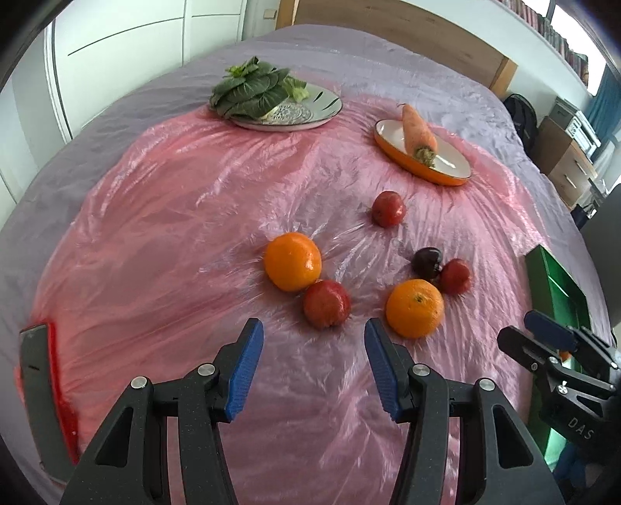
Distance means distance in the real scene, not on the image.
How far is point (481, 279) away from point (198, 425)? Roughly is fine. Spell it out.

twenty-five centimetres

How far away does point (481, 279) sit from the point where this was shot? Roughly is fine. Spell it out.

twenty centimetres

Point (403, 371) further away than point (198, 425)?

yes

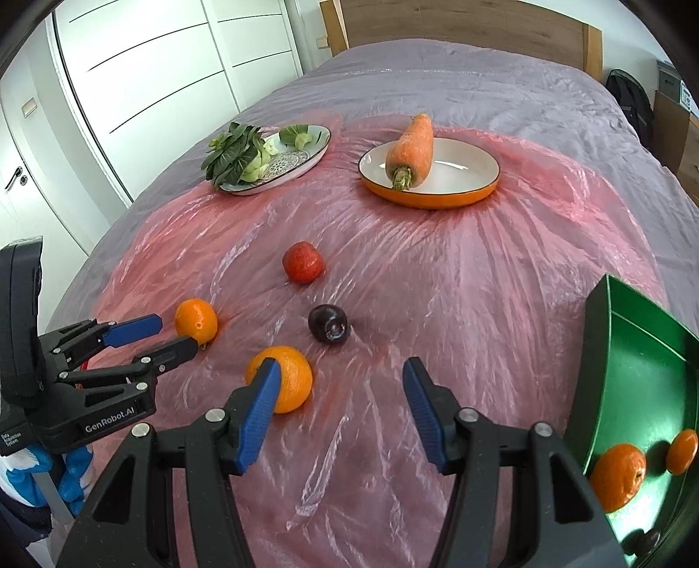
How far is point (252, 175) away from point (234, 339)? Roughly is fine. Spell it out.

twenty-seven centimetres

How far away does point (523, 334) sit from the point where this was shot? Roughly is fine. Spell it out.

fifteen centimetres

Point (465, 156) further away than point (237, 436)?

yes

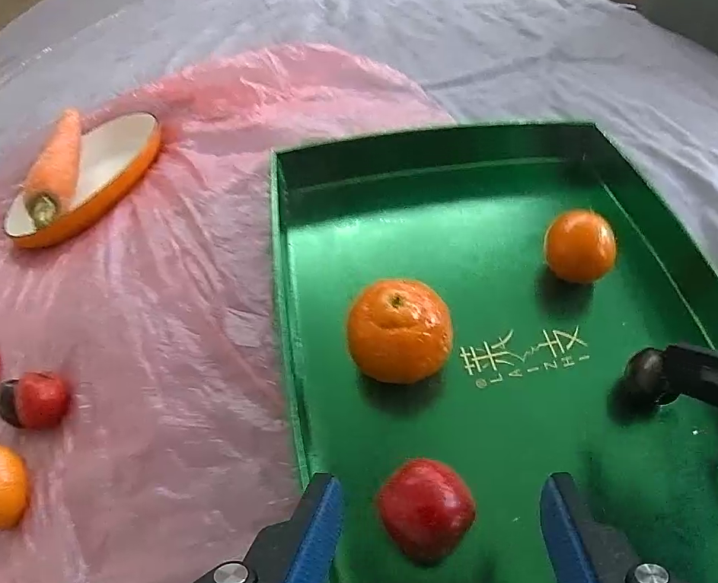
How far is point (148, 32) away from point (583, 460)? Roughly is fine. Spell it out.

eighty-five centimetres

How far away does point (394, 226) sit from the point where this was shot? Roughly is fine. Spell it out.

twenty-seven centimetres

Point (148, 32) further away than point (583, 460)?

yes

